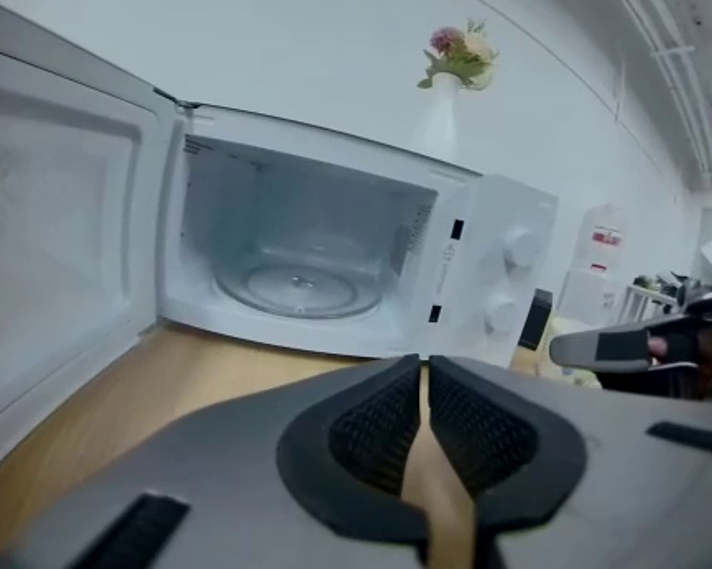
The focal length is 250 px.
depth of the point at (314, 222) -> 20.0 in
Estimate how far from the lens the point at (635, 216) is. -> 53.2 in
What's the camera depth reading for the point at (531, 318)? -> 15.2 in
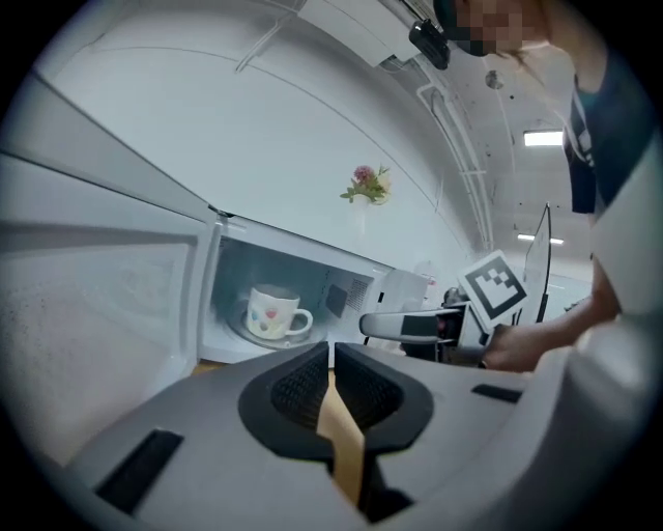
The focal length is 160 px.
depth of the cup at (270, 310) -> 10.4 in
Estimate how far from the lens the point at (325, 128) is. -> 37.2 in
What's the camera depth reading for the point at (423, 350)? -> 5.9 in
